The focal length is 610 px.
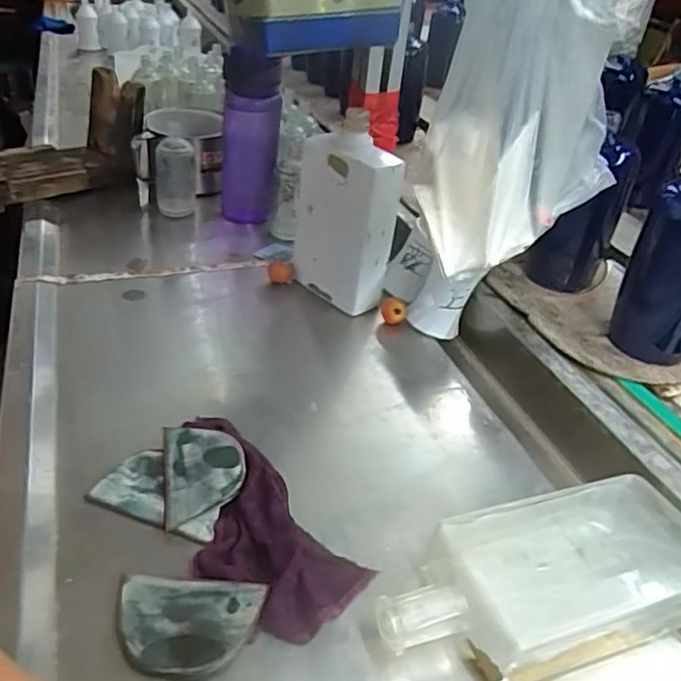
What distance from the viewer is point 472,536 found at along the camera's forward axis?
0.404 meters

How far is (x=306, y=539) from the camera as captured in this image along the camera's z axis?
0.433m

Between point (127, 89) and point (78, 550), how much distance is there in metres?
0.662

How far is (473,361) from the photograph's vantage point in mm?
671

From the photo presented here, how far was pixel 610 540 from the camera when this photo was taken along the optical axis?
1.366 feet

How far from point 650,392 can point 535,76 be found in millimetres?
336

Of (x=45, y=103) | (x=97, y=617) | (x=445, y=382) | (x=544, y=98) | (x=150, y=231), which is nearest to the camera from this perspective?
(x=97, y=617)

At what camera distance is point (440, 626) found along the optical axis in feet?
1.234

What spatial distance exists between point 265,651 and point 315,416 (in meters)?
0.207

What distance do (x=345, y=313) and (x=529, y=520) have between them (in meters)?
0.316

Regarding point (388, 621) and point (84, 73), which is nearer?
point (388, 621)

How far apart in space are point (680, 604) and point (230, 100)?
2.191 feet

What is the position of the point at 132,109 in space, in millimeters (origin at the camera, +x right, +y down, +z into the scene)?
(-301, -334, 841)

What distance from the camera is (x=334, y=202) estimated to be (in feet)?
2.043

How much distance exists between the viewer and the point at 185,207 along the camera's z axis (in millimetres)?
813

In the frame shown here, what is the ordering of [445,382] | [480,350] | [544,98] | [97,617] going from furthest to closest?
[480,350], [445,382], [544,98], [97,617]

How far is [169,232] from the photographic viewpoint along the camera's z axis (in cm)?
79.1

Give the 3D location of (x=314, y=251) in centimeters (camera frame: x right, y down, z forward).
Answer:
(-3.0, -9.9, 67.0)

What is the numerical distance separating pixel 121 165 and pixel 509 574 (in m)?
0.752

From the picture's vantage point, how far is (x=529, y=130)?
0.459 meters

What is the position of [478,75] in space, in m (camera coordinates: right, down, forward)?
(0.094, -0.182, 0.416)

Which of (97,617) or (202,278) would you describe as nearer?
(97,617)
